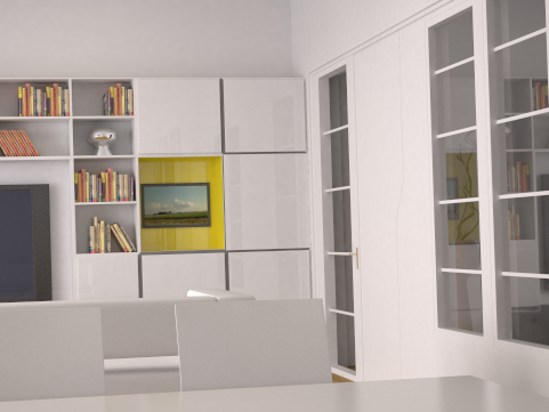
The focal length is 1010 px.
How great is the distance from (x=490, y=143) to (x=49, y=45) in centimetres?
446

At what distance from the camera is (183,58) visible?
29.3 feet

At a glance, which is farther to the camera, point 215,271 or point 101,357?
point 215,271

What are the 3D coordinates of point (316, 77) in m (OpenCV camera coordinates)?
(0.34, -1.07, 8.47)

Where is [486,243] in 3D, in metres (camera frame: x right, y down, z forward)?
(1.15, 0.21, 5.65)

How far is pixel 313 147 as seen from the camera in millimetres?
8574

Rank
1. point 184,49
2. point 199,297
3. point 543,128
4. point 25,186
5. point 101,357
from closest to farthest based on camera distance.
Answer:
1. point 101,357
2. point 199,297
3. point 543,128
4. point 25,186
5. point 184,49

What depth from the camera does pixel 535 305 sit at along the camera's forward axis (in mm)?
5252

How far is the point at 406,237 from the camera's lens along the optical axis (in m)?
6.72

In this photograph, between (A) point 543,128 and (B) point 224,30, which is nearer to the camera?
(A) point 543,128

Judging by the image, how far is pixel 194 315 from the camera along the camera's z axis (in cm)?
311

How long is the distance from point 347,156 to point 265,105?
0.83 metres

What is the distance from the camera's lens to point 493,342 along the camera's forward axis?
18.4ft

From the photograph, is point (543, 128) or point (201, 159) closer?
point (543, 128)

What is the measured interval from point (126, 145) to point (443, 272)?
135 inches

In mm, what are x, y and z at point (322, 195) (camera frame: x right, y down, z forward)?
(390, -84, 8413)

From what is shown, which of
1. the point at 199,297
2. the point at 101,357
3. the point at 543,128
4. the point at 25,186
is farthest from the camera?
the point at 25,186

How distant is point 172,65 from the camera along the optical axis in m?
8.90

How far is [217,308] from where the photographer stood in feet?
10.4

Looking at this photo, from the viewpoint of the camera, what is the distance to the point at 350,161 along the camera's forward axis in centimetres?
771

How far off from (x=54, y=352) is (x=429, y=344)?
12.5ft

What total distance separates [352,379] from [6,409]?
219 inches

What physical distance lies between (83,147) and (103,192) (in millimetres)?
480
